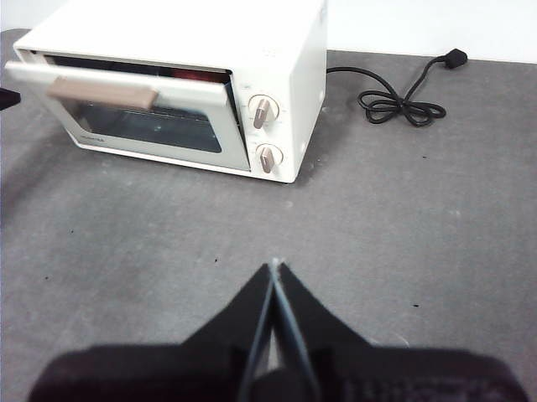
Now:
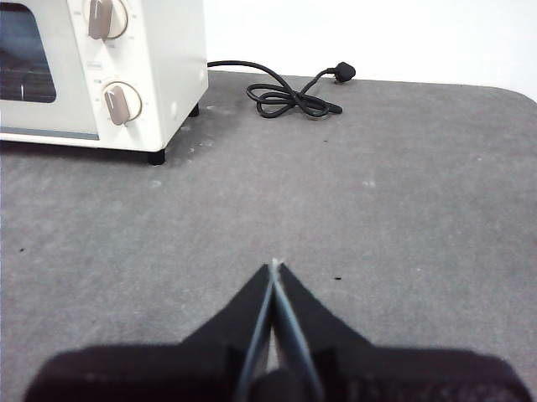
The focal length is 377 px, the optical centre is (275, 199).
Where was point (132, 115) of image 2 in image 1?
[276, 163]
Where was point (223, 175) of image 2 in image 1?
[337, 197]
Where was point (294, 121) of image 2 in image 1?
[398, 128]
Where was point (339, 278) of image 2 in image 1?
[417, 305]
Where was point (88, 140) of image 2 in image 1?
[244, 171]
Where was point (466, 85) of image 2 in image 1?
out of view
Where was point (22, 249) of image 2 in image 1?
[216, 260]
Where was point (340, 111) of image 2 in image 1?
[443, 115]
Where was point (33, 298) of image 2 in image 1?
[231, 298]
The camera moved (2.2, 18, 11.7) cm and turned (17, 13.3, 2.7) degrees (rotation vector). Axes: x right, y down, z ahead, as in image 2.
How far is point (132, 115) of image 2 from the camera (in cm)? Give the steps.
Match in image 1: (276, 163)
Lens distortion: small
Corrected for the turn = (276, 163) rotated by (-17, -13.3, -2.7) degrees = (187, 279)
Shift in y = 279 - 115 = 164 px
Pixels from centre = 279 - 199 = 80 px
Depth = (focal length · move down - pixels from centre · move ahead) / shift = (377 · 18 - 80 · 11.7) / 164 = (6786 - 936) / 164 = 5850 / 164 = 35.7 cm
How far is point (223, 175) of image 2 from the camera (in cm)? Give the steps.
Match in image 1: (337, 197)
Lens distortion: small
Corrected for the turn = (337, 197) rotated by (-17, -13.3, -2.7) degrees = (252, 311)
Shift in y = 311 - 175 = 136 px
Pixels from centre = 311 - 199 = 112 px
Depth = (focal length · move down - pixels from centre · move ahead) / shift = (377 · 18 - 112 · 11.7) / 136 = (6786 - 1310.4) / 136 = 5475.6 / 136 = 40.3 cm
